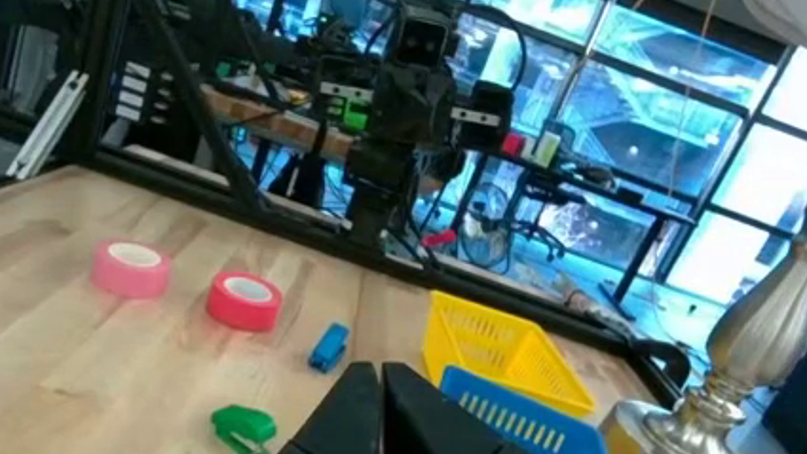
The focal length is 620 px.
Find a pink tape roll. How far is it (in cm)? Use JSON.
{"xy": [131, 268], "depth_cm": 48.9}
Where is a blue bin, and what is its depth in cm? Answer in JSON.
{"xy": [553, 435], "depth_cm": 42.6}
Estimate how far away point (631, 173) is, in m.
4.494
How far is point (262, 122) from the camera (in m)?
1.692
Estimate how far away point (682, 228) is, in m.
4.459
